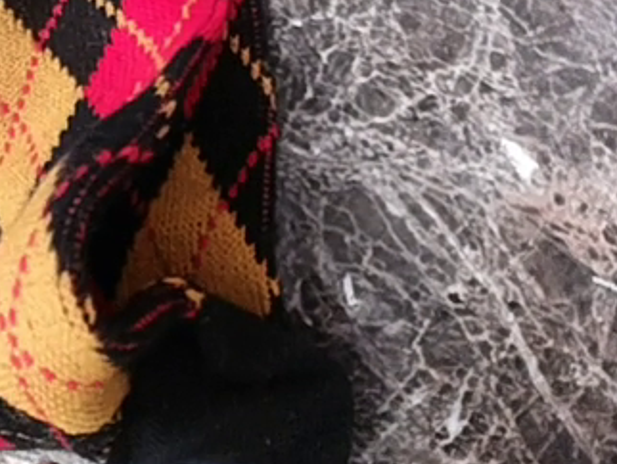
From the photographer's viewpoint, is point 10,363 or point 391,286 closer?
point 10,363

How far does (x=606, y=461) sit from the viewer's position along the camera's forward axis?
0.110 metres

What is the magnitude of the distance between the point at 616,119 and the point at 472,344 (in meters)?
0.050

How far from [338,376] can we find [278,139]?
0.048 m

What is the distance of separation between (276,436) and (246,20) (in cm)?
8.0

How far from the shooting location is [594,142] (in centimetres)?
11.5

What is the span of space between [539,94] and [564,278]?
34mm

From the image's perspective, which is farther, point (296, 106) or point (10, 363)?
point (296, 106)

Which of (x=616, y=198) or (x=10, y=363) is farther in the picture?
(x=616, y=198)

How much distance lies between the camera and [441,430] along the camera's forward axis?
0.118 meters

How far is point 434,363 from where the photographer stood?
11.9 cm

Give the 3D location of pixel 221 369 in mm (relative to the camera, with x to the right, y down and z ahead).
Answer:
(-14, 22, 102)

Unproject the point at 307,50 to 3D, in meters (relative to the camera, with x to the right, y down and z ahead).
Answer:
(0.000, -0.036, 0.129)

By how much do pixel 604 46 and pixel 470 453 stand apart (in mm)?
81

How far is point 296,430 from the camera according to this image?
0.107m

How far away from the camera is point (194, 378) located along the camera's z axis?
10.2cm

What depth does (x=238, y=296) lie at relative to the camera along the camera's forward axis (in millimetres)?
119

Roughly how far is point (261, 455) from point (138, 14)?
0.090 metres

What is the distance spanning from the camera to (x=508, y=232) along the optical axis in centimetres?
11.8

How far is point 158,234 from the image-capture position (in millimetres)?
121

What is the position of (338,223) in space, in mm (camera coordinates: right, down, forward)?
(6, -2, 125)
